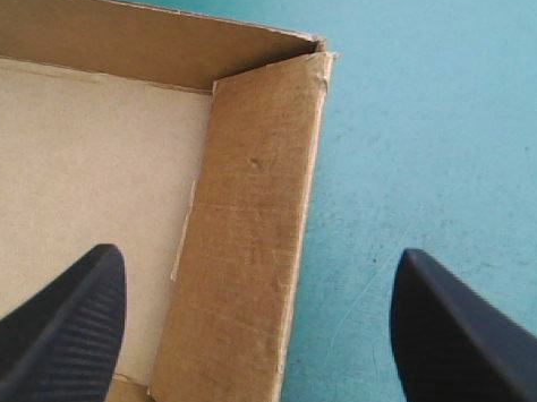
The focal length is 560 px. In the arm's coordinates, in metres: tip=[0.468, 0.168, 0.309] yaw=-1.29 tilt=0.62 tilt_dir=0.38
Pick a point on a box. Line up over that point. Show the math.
Box: at (66, 122)
Going straight down, the gripper lands at: (273, 284)
Offset right in the picture ~ -0.136 m
Offset up in the picture ~ 0.099 m
Picture right, in the arm's axes = (cos(yaw), sin(yaw)) = (cos(-1.29), sin(-1.29)) = (0.277, -0.961)
Picture up, in the arm's axes = (-sin(yaw), cos(yaw)) = (0.961, 0.277)
Move = offset right * picture right + offset up * picture up = -0.136 * (0.277, -0.961) + 0.099 * (0.961, 0.277) = (0.057, 0.158) m
Goal = tip + move = (0.468, 0.168) + (0.057, 0.158) = (0.525, 0.326) m
Length of the move = sqrt(0.057**2 + 0.158**2) = 0.168 m
Lined up to begin with (within 0.02 m)? 0.168 >= 0.02, so no
